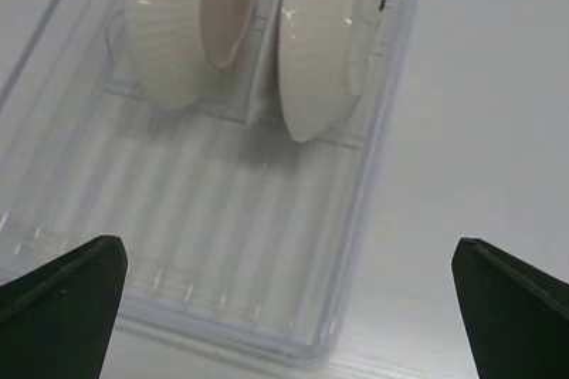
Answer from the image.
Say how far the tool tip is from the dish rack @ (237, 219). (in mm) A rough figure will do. 366
